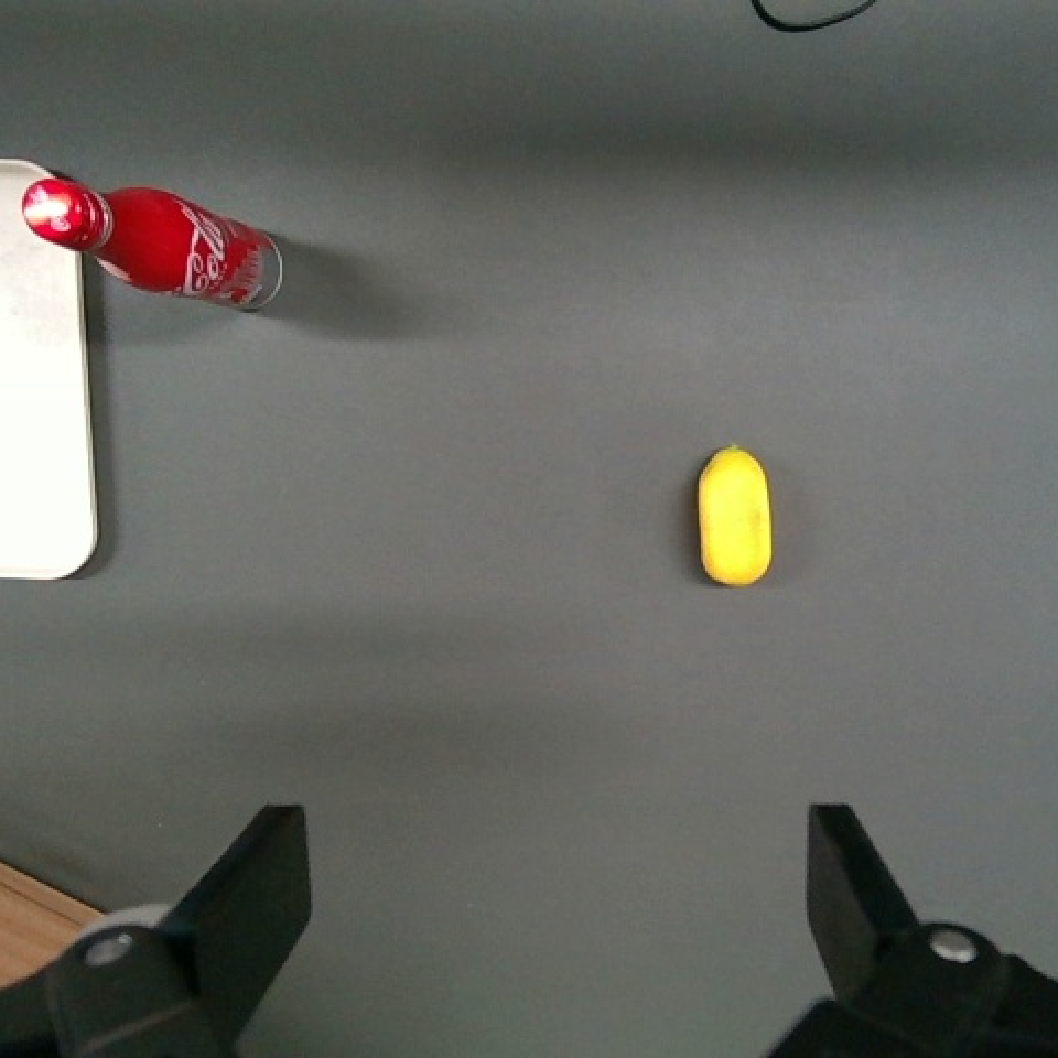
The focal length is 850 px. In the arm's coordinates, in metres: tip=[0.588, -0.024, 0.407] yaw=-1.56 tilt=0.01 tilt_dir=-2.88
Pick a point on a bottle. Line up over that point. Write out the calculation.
Bottle: at (157, 241)
Going straight down, the gripper lands at: (587, 523)
Gap right in the picture ≈ -0.203 m
Gap up in the picture ≈ 0.162 m
Picture right, in the arm's axes = (cos(yaw), sin(yaw)) = (cos(-1.56), sin(-1.56)) = (0.011, -1.000)
Picture up, in the arm's axes = (-sin(yaw), cos(yaw)) = (1.000, 0.011)
Move = gap right × picture right + gap up × picture up = -0.203 × (0.011, -1.000) + 0.162 × (1.000, 0.011) = (0.160, 0.205) m
Target = tip + move = (0.588, -0.024) + (0.160, 0.205) = (0.748, 0.181) m
Distance to move = √(0.160² + 0.205²) = 0.260 m
Lined up already (within 0.02 m)? 0.260 ≥ 0.02, so no
